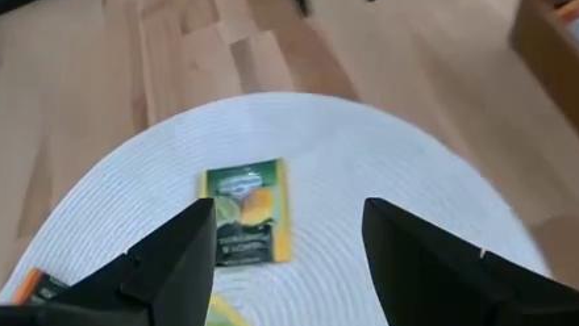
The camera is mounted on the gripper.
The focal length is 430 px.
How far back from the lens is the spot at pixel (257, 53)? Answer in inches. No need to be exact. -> Somewhere near 15 inches.
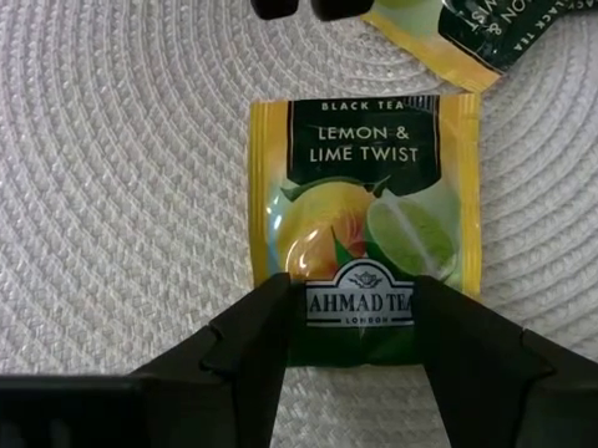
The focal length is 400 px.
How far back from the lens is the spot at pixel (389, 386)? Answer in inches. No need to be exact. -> Somewhere near 4 inches.
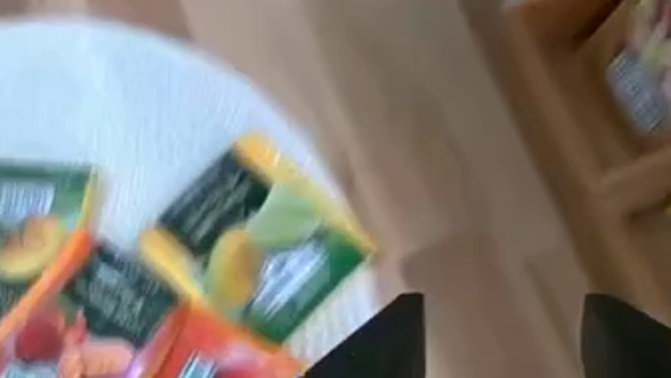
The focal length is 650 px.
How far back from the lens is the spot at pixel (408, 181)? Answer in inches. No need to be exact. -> Somewhere near 10 inches.
